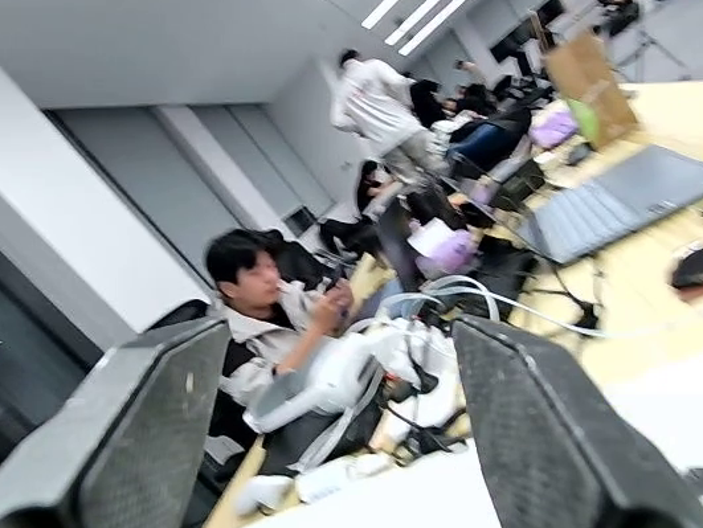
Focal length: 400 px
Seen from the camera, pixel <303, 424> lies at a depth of 743 millimeters.
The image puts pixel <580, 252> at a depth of 667 millimeters.
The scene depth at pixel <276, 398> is 801 millimeters.
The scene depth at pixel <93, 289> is 1615 millimeters.
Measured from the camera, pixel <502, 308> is 663 millimeters away.
